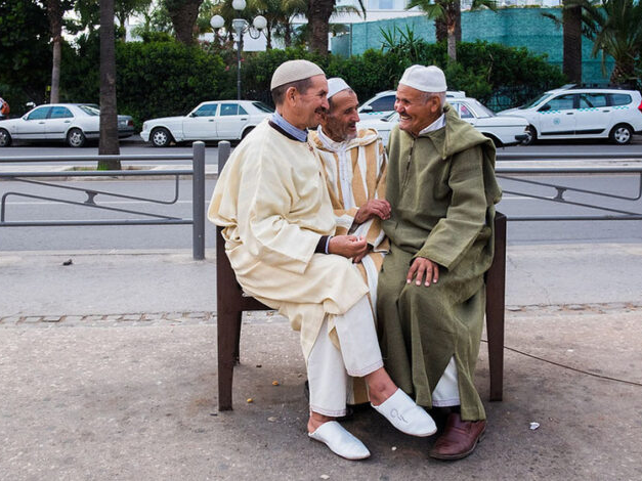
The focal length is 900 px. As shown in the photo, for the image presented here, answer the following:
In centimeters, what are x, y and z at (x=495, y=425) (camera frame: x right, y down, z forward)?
(77, 81, 392)

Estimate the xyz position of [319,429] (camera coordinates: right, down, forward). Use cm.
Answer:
(0, 78, 370)

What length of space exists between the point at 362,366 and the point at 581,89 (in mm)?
23624

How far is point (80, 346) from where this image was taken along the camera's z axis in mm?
5113

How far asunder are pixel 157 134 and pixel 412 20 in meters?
21.3

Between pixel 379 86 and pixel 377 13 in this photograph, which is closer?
pixel 379 86

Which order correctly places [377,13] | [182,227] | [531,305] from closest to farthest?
[531,305]
[182,227]
[377,13]

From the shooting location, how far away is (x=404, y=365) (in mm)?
3765

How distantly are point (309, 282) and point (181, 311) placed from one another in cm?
241

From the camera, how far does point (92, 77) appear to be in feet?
104

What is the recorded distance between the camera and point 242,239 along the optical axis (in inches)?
153

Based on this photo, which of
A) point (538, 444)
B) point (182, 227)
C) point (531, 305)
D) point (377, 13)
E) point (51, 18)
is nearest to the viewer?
point (538, 444)

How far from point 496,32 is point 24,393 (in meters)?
37.2

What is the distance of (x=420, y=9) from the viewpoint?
3186cm

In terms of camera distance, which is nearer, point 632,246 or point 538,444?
point 538,444

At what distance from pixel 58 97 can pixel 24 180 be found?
24.7 meters

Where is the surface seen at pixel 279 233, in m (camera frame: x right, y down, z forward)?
(-0.18, -0.03, 3.79)

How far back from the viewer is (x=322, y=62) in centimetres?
3139

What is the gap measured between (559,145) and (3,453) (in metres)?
23.9

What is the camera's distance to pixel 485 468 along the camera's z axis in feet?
11.4

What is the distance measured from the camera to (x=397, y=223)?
4.19 m

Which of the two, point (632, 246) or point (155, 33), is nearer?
point (632, 246)

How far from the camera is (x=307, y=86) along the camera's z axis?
3911 mm
